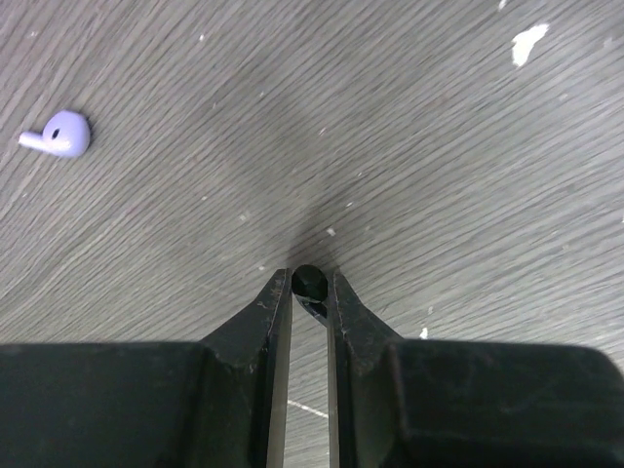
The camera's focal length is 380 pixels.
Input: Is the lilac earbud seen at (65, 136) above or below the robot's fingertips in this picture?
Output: above
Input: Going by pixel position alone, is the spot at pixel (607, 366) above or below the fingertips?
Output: below
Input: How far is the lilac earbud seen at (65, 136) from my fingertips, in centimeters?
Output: 10.3
